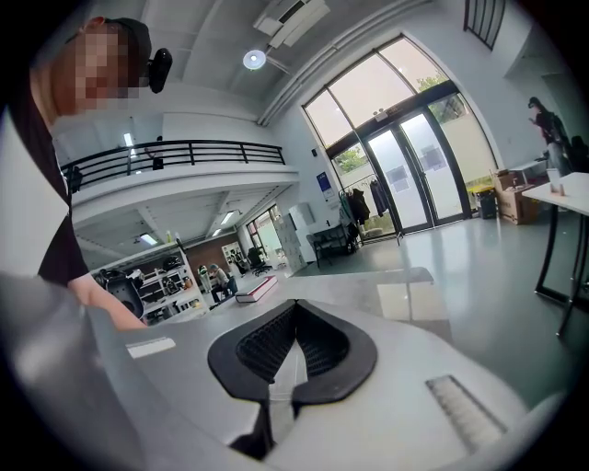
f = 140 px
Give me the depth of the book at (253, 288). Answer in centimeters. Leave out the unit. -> 79.0
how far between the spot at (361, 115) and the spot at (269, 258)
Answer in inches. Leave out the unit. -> 221.4
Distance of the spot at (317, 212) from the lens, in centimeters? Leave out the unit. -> 378.8
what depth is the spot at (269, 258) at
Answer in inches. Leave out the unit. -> 221.1
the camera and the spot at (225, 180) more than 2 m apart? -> yes
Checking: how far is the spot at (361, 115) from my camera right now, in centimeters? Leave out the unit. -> 252.2
